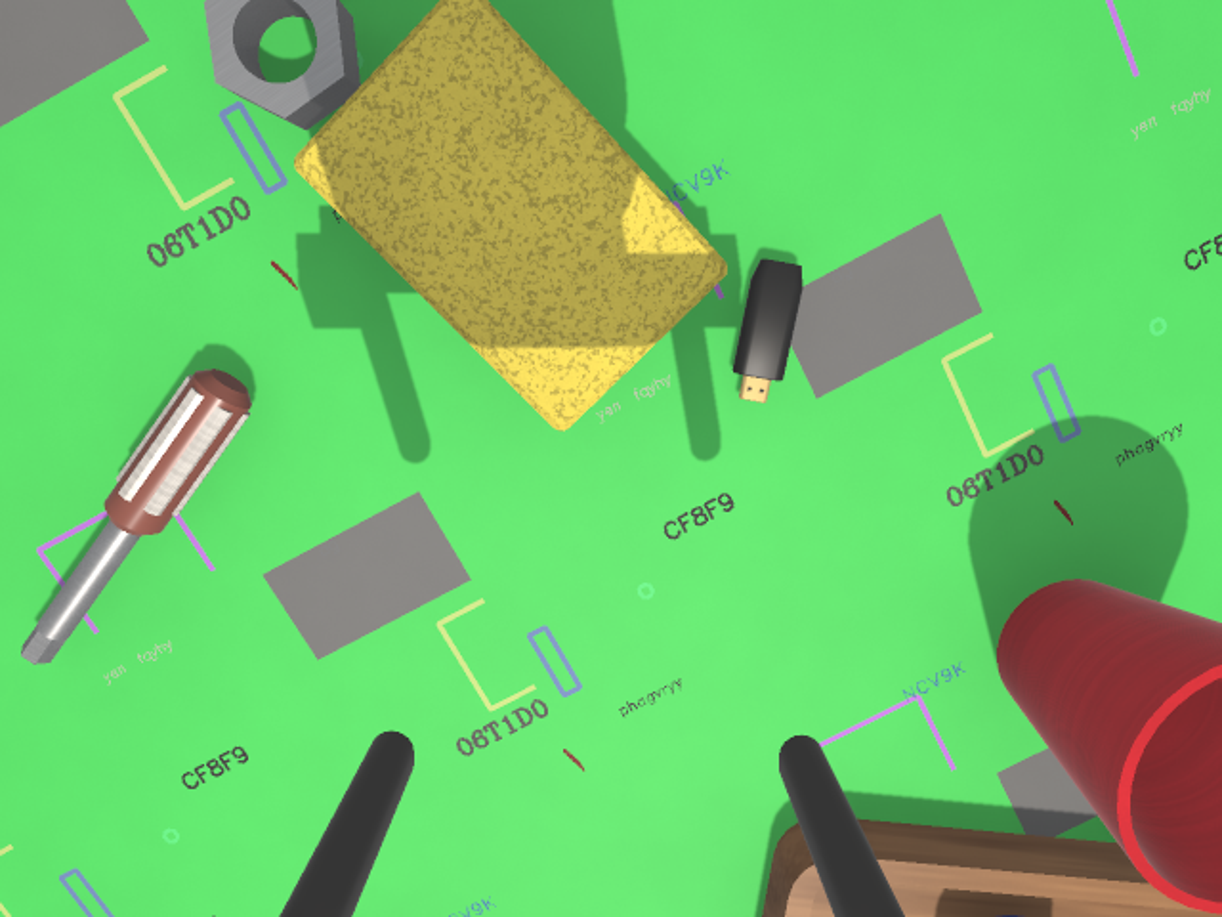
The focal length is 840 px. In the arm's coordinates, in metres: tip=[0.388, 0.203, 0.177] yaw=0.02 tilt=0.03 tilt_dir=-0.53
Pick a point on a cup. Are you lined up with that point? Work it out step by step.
Cup: at (1108, 709)
Going straight down, the gripper lands at: (590, 599)
Error right in the picture ≈ 0.124 m
Error up in the picture ≈ -0.003 m
Picture right, in the arm's axes = (cos(yaw), sin(yaw)) = (cos(0.02), sin(0.02)) = (1.000, 0.020)
Picture up, in the arm's axes = (-sin(yaw), cos(yaw)) = (-0.020, 1.000)
Move = error right × picture right + error up × picture up = 0.124 × (1.000, 0.020) + (-0.003) × (-0.020, 1.000) = (0.124, -0.001) m
New position = tip + move = (0.388, 0.203) + (0.124, -0.001) = (0.512, 0.202) m
Distance to move = √(0.124² + (-0.001)²) = 0.124 m
Lined up (within 0.02 m)? 0.124 ≥ 0.02, so no
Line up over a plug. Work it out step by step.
Plug: at (768, 327)
Going straight down, the gripper lands at: (590, 599)
Error right in the picture ≈ 0.049 m
Error up in the picture ≈ 0.084 m
Picture right, in the arm's axes = (cos(yaw), sin(yaw)) = (cos(0.02), sin(0.02)) = (1.000, 0.020)
Picture up, in the arm's axes = (-sin(yaw), cos(yaw)) = (-0.020, 1.000)
Move = error right × picture right + error up × picture up = 0.049 × (1.000, 0.020) + 0.084 × (-0.020, 1.000) = (0.047, 0.085) m
New position = tip + move = (0.388, 0.203) + (0.047, 0.085) = (0.435, 0.288) m
Distance to move = √(0.047² + 0.085²) = 0.097 m
Lined up before the move (within 0.02 m)? 0.097 ≥ 0.02, so no
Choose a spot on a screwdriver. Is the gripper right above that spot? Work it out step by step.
Screwdriver: at (147, 495)
Going straight down, the gripper lands at: (590, 599)
Error right in the picture ≈ -0.121 m
Error up in the picture ≈ 0.036 m
Picture right, in the arm's axes = (cos(yaw), sin(yaw)) = (cos(0.02), sin(0.02)) = (1.000, 0.020)
Picture up, in the arm's axes = (-sin(yaw), cos(yaw)) = (-0.020, 1.000)
Move = error right × picture right + error up × picture up = -0.121 × (1.000, 0.020) + 0.036 × (-0.020, 1.000) = (-0.122, 0.034) m
New position = tip + move = (0.388, 0.203) + (-0.122, 0.034) = (0.266, 0.237) m
Distance to move = √((-0.122)² + 0.034²) = 0.127 m
Lined up (within 0.02 m)? 0.127 ≥ 0.02, so no
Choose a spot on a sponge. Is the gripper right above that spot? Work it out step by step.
Sponge: at (510, 209)
Going straight down, the gripper lands at: (590, 599)
Error right in the picture ≈ -0.022 m
Error up in the picture ≈ 0.112 m
Picture right, in the arm's axes = (cos(yaw), sin(yaw)) = (cos(0.02), sin(0.02)) = (1.000, 0.020)
Picture up, in the arm's axes = (-sin(yaw), cos(yaw)) = (-0.020, 1.000)
Move = error right × picture right + error up × picture up = -0.022 × (1.000, 0.020) + 0.112 × (-0.020, 1.000) = (-0.024, 0.112) m
New position = tip + move = (0.388, 0.203) + (-0.024, 0.112) = (0.364, 0.315) m
Distance to move = √((-0.024)² + 0.112²) = 0.115 m
Lined up (within 0.02 m)? 0.115 ≥ 0.02, so no
